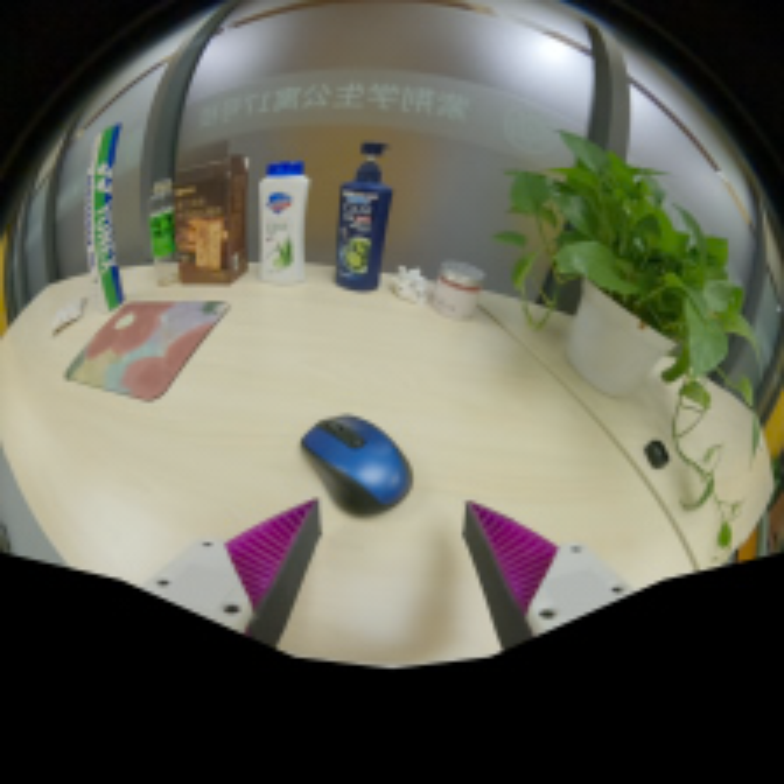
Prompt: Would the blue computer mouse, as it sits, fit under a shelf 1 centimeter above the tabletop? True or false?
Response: false

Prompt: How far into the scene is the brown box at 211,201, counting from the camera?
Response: approx. 33.7 centimeters

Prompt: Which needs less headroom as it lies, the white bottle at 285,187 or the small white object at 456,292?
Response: the small white object

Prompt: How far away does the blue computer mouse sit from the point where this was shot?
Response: approx. 20.6 centimeters

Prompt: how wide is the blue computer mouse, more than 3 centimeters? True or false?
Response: true

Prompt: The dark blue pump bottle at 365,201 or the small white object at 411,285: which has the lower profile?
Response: the small white object

